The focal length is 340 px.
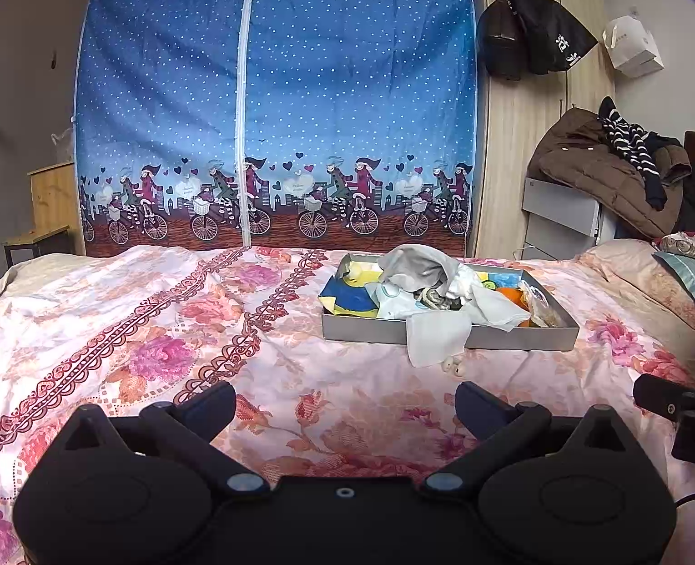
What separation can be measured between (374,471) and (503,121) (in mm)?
1267

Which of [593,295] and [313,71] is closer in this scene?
[593,295]

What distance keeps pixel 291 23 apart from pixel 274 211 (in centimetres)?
65.2

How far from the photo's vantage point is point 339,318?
0.413m

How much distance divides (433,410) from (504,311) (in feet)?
0.576

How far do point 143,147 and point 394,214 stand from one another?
0.912 metres

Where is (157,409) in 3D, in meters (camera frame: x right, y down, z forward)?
(-0.058, 0.038, 0.087)

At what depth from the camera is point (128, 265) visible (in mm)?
616

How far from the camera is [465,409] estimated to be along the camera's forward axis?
0.427ft

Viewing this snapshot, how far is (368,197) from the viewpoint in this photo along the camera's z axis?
1.121m

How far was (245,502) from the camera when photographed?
2.02 inches

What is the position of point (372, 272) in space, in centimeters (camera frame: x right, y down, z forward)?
(4.6, -1.8, 62.8)

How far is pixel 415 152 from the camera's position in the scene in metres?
1.090

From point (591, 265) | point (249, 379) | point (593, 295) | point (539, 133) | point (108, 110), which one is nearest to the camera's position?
point (249, 379)

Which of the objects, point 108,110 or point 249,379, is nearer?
point 249,379

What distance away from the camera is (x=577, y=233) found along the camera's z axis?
2.918 feet

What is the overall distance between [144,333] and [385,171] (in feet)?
3.020

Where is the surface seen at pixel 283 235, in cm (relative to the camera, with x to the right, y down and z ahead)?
(-21.6, -16.1, 113.8)

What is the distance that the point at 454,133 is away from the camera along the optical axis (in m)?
1.090

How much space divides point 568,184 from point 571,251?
8.75 inches

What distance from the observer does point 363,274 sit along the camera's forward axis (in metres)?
0.616

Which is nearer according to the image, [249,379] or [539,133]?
[249,379]

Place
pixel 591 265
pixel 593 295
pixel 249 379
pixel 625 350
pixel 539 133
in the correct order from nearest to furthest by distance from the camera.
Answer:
pixel 249 379 < pixel 625 350 < pixel 593 295 < pixel 591 265 < pixel 539 133
